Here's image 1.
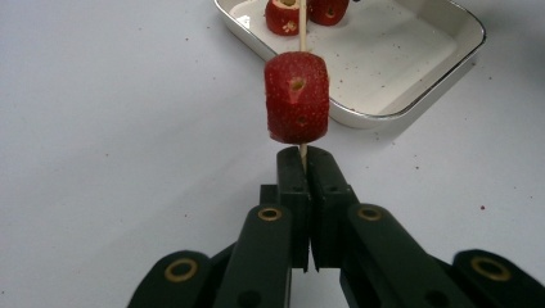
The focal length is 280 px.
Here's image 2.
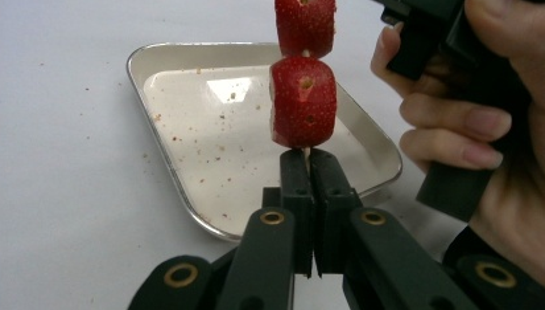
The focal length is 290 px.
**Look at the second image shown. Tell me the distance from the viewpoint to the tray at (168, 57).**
Approx. 19.8 centimeters

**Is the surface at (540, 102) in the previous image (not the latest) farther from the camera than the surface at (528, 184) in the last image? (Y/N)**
Y

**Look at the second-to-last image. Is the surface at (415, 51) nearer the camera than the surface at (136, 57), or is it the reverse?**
The surface at (136, 57)

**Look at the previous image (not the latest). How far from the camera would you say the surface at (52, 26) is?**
Approx. 17.6 centimeters

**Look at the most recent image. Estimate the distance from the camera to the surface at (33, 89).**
Approx. 16.0 centimeters

